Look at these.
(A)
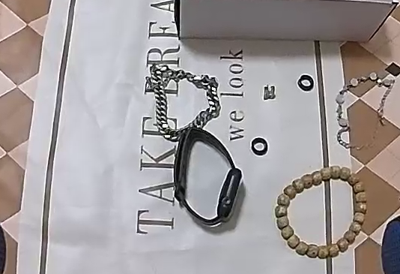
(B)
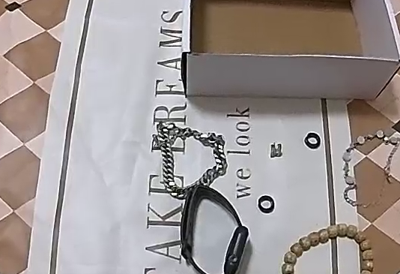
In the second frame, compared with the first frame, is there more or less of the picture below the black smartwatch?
less
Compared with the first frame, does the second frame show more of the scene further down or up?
up
